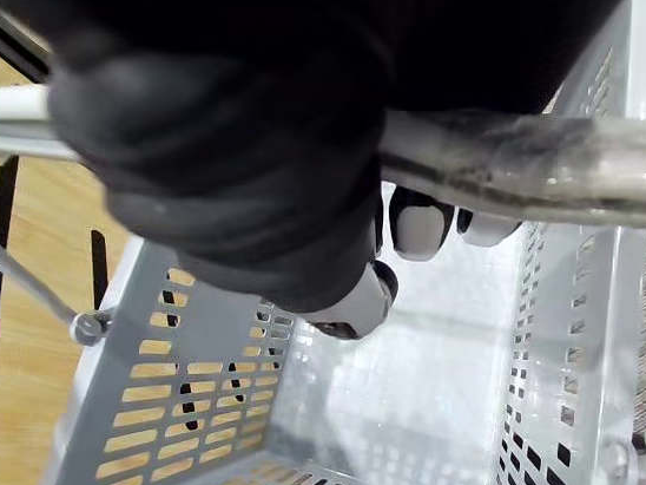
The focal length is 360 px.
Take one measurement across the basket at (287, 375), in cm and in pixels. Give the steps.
Physical span ≈ 26.0 cm
Edges: (76, 375), (635, 375)
Span in pixels = 635 − 76 = 559 px
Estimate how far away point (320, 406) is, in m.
0.342
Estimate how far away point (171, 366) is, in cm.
22.6
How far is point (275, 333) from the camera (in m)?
0.337
